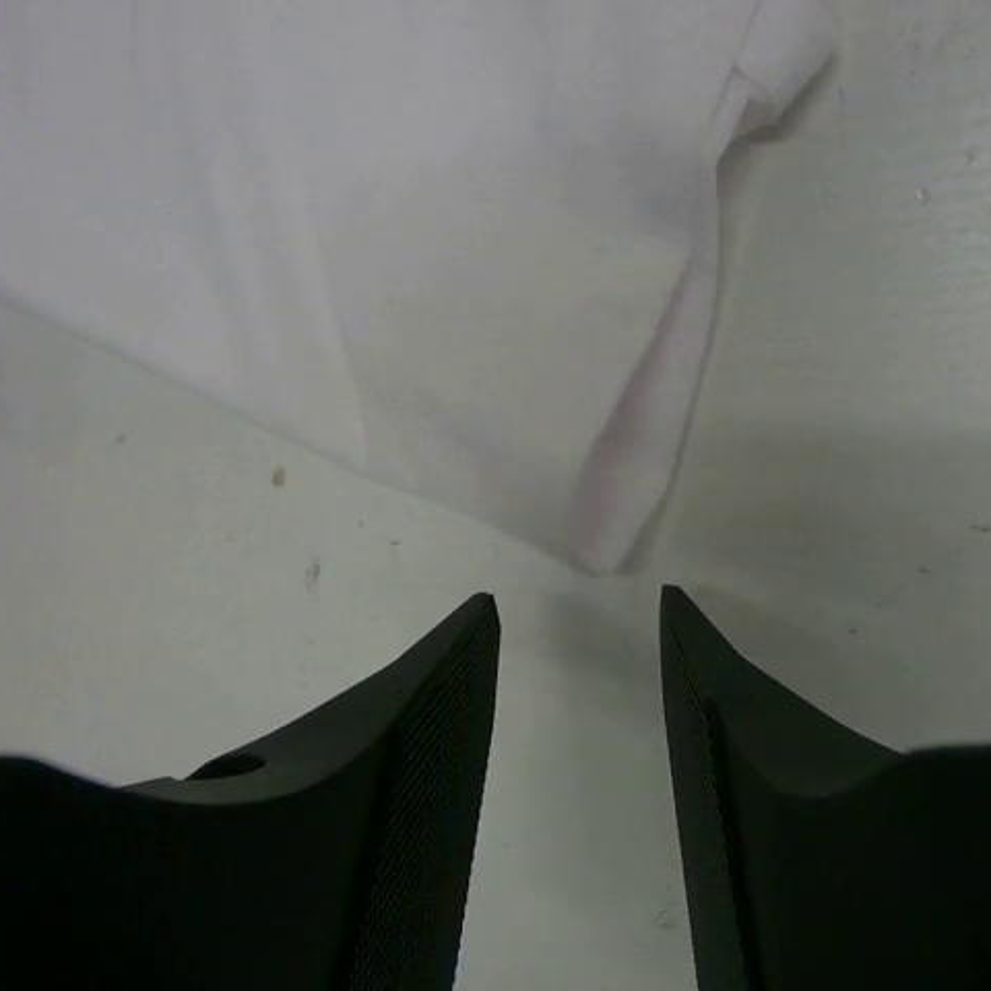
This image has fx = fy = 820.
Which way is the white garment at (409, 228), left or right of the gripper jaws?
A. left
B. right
A.
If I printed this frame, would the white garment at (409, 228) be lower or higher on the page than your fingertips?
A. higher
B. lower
A.
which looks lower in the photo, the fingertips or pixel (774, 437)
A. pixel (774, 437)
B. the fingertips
B.
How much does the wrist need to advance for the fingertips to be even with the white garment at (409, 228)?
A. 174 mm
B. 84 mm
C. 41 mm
B.
